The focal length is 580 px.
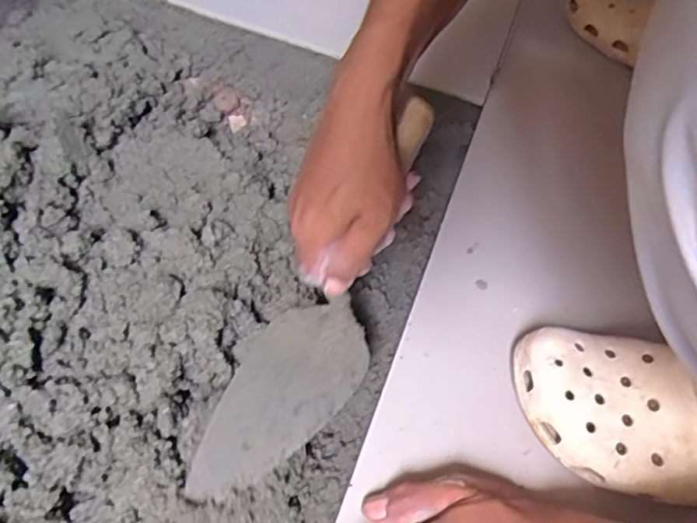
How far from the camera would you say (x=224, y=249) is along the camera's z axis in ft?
1.582

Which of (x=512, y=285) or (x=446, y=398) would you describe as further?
(x=512, y=285)

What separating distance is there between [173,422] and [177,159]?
0.817 feet

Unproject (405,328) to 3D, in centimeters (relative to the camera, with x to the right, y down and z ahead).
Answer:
(4.5, 5.4, 46.5)

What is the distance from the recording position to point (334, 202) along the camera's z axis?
36.2 centimetres

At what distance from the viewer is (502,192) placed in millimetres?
556

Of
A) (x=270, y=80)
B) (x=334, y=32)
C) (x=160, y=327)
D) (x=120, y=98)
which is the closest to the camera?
(x=160, y=327)

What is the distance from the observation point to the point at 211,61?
0.628 m

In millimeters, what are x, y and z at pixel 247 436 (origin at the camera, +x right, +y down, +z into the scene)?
(-68, 118, 395)

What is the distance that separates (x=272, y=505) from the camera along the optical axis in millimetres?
388

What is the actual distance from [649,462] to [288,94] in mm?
466

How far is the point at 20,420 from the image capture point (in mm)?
406

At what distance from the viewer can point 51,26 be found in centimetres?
62.2

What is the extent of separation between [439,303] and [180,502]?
0.793ft

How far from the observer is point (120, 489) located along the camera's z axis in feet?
1.276

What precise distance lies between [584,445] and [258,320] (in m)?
0.254

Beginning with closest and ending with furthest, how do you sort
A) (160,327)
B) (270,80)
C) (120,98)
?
1. (160,327)
2. (120,98)
3. (270,80)

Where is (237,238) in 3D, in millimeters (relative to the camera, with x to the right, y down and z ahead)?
(-93, -19, 491)

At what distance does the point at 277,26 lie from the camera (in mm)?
1182

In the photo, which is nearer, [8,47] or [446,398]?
[446,398]

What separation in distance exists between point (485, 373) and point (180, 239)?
0.265m

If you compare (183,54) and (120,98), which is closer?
(120,98)

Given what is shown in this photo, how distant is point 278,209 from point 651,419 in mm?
331
